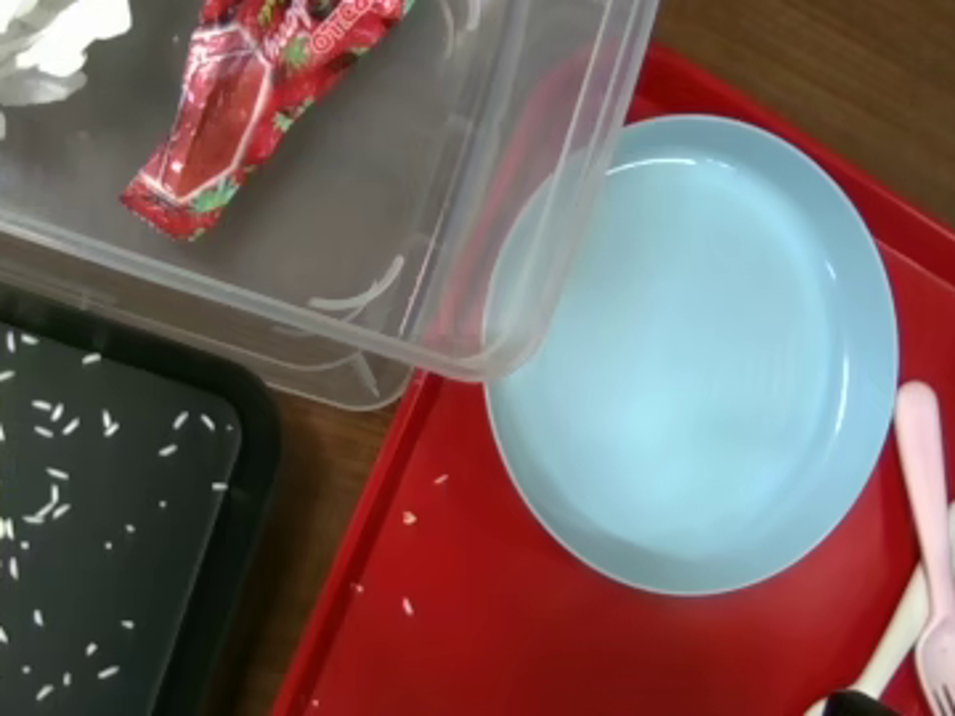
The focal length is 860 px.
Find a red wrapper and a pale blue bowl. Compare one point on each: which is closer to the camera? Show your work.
Red wrapper: pixel (303, 6), depth ≈ 29.0 cm
Pale blue bowl: pixel (693, 412), depth ≈ 35.1 cm
Depths: 29.0 < 35.1
Closer to the camera: red wrapper
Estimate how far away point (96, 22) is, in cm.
25.6
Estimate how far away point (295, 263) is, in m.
0.306
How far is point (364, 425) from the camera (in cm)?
31.8
